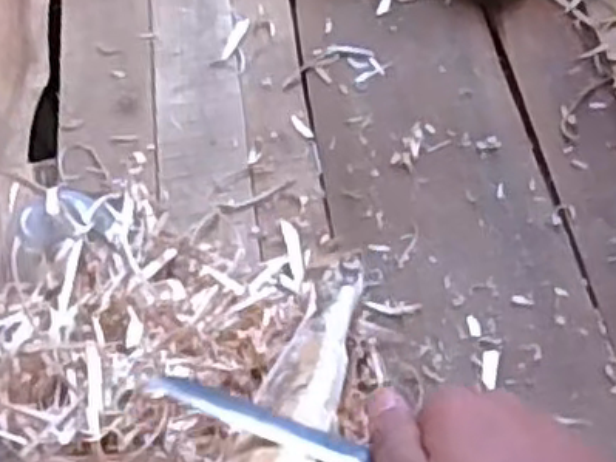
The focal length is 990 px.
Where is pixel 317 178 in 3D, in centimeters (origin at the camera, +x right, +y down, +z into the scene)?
(0.9, -4.7, 88.3)

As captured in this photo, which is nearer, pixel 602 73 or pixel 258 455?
pixel 258 455

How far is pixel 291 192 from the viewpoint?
0.878m

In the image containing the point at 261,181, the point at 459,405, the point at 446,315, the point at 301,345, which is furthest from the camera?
the point at 261,181

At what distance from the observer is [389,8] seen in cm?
100.2

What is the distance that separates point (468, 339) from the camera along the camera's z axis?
761mm

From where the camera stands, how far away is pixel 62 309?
759 millimetres

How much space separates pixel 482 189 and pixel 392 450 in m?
0.490

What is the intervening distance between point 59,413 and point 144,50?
43.5cm

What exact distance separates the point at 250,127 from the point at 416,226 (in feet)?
0.646

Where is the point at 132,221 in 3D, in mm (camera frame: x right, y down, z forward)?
(-151, -8, 872)

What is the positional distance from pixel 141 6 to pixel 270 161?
27.4 centimetres

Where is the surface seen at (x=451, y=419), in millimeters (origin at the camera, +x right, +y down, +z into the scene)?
(59, 77, 403)

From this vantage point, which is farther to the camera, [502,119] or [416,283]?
[502,119]

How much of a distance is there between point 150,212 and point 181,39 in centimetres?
22.9

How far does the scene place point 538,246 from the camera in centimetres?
81.2

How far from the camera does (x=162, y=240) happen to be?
0.849 metres

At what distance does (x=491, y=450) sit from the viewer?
0.379 meters

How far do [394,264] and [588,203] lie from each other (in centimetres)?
17.9

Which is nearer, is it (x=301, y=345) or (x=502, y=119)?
(x=301, y=345)

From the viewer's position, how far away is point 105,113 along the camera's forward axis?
96.8 centimetres

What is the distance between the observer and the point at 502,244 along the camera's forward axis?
81.6cm

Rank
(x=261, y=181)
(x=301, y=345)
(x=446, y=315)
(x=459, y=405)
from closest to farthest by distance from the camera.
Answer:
(x=459, y=405), (x=301, y=345), (x=446, y=315), (x=261, y=181)
